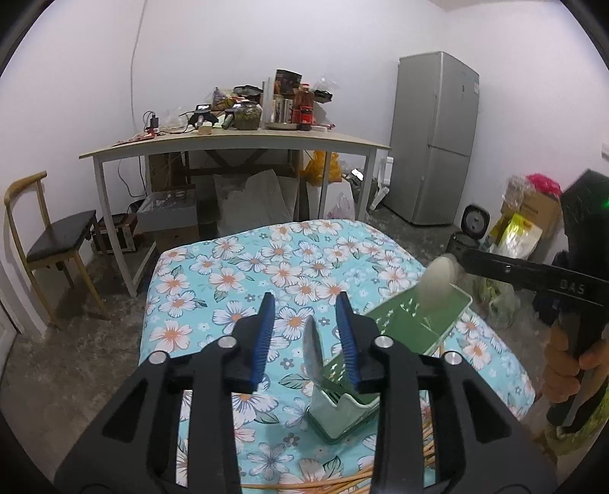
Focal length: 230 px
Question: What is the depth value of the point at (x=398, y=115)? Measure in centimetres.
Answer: 194.4 cm

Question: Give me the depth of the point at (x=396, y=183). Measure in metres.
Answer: 2.134 m

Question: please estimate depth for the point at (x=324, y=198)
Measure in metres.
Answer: 1.474 m

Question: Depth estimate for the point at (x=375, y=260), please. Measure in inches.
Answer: 19.9 in

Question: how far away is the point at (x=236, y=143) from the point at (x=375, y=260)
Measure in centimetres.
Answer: 57.6 cm

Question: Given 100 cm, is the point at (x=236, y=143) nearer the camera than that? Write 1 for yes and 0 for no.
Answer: 1

